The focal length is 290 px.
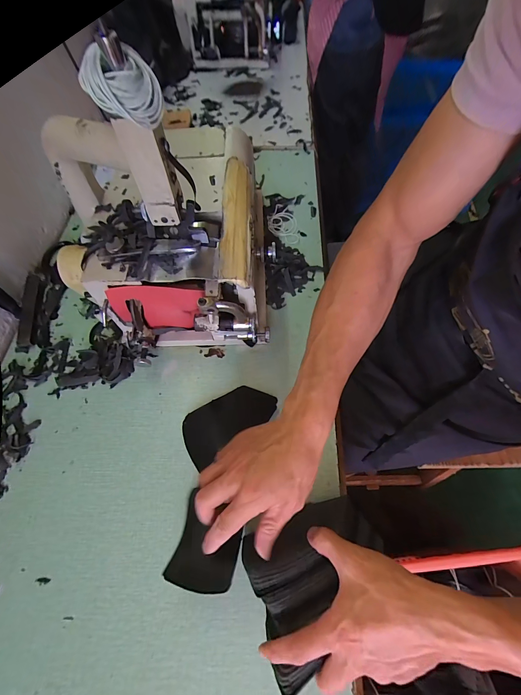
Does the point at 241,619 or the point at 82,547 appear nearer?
the point at 241,619

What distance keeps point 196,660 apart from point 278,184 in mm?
881

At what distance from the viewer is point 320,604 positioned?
0.934 ft

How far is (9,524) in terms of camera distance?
0.390 meters

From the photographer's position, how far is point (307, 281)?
1.811ft

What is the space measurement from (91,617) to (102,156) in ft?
1.746

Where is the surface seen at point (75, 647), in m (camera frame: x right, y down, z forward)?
(-0.208, 0.338, 0.331)

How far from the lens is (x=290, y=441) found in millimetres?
286

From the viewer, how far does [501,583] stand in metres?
0.804

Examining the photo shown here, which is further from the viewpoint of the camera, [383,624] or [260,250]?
[260,250]

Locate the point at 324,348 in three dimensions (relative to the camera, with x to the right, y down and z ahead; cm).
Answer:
(6.4, 0.1, 29.6)

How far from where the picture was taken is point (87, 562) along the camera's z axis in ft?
1.201

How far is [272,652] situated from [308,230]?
0.639 m

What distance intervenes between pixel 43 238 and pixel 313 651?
79.5cm

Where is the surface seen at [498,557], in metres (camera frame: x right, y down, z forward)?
(0.578, 0.509, 0.714)

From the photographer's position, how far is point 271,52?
1.195 meters

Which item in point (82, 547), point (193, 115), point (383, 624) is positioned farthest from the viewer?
point (193, 115)

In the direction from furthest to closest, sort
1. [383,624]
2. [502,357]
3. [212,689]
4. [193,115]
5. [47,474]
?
[193,115] > [47,474] > [212,689] > [502,357] > [383,624]

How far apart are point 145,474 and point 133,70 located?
443mm

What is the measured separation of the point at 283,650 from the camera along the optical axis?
260mm

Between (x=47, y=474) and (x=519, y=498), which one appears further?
(x=519, y=498)

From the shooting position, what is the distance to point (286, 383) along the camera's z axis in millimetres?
461

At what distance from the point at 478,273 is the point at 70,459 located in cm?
53.9
